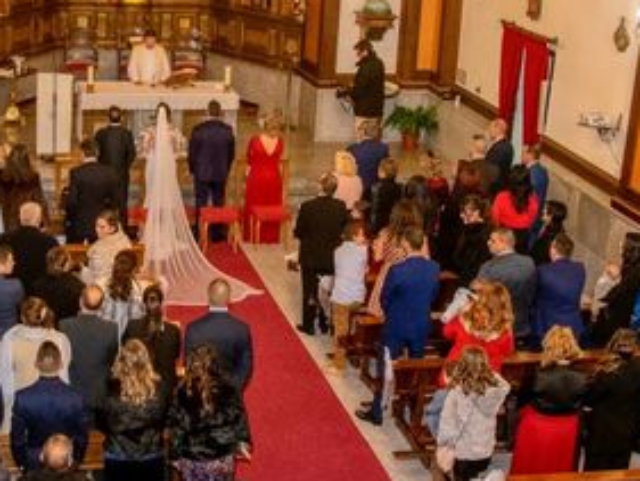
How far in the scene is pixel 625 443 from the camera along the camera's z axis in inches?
341

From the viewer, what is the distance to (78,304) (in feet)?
29.4

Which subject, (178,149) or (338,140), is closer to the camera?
(178,149)

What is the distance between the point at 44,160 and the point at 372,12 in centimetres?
471

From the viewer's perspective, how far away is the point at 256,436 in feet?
32.5

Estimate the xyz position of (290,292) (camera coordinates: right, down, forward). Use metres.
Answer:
(-0.30, 0.52, 12.69)

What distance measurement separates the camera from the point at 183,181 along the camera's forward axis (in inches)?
593

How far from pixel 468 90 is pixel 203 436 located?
33.9ft

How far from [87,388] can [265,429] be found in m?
2.13

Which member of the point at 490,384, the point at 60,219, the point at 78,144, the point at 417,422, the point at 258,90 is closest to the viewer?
the point at 490,384

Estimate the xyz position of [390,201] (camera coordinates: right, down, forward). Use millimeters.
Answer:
(638, -358, 11793)

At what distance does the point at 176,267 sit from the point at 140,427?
4761 mm

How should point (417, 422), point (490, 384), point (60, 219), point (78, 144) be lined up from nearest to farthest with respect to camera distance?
point (490, 384), point (417, 422), point (60, 219), point (78, 144)

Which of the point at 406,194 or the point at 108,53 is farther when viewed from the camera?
the point at 108,53

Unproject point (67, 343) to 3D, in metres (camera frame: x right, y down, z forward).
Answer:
(-1.58, 0.64, 7.91)

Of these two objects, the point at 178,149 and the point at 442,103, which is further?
the point at 442,103

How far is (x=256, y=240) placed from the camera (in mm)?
13923

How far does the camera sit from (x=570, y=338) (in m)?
8.45

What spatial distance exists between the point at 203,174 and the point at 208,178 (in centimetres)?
8

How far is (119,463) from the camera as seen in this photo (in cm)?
771

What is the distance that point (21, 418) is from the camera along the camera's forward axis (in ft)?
23.9

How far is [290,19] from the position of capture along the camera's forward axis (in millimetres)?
18882

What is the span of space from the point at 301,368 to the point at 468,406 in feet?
10.2
